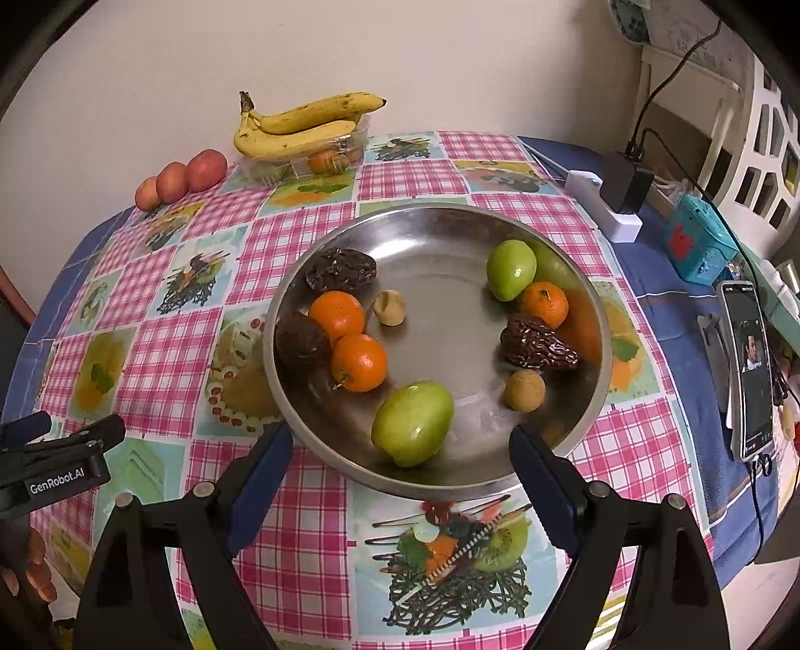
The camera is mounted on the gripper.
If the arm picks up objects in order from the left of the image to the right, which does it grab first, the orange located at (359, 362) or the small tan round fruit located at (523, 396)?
The orange

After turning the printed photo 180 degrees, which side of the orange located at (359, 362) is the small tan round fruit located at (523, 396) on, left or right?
Left

